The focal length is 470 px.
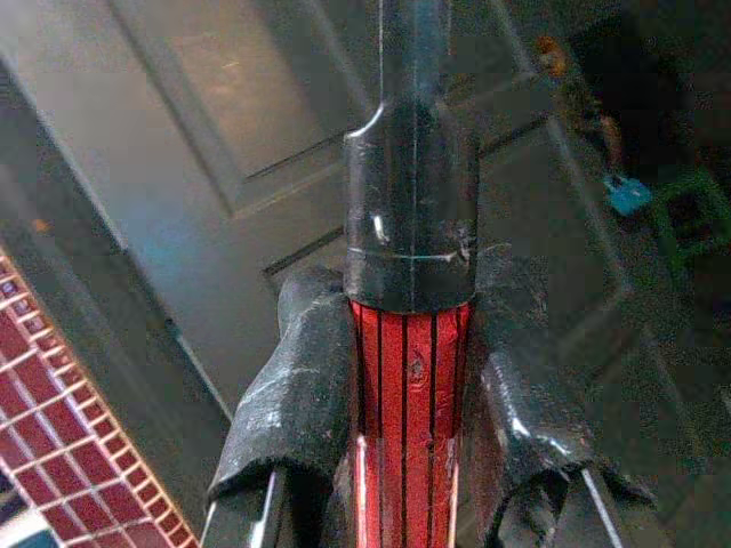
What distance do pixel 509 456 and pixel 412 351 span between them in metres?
0.023

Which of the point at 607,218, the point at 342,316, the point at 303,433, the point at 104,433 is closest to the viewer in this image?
the point at 303,433

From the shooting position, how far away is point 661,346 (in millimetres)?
900

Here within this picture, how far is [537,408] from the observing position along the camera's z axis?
6.0cm

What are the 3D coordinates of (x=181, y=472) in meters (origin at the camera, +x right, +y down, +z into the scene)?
(-0.212, 0.227, 0.524)

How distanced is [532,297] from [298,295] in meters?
0.042

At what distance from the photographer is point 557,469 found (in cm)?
5.6

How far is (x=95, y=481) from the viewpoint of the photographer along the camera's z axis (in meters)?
0.503

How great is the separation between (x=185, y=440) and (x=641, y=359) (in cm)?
79.7

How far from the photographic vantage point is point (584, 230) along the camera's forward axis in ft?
2.809

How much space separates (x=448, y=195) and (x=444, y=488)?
0.195 feet

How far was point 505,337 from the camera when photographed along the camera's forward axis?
7.1 cm

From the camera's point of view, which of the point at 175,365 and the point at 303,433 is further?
the point at 175,365

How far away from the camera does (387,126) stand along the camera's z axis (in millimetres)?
68

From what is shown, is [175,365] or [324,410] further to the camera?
[175,365]

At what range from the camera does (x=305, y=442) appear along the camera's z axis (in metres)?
0.057

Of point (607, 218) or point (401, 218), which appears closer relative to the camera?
point (401, 218)

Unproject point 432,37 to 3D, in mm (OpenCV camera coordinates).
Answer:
(9, -33, 65)

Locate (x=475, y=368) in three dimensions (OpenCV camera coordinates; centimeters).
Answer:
(1.7, 1.5, 7.3)

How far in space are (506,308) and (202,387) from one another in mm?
560

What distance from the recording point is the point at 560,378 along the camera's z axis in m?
0.064

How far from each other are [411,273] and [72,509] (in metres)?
0.615

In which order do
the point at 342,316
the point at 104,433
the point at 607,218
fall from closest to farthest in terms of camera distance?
the point at 342,316 < the point at 104,433 < the point at 607,218
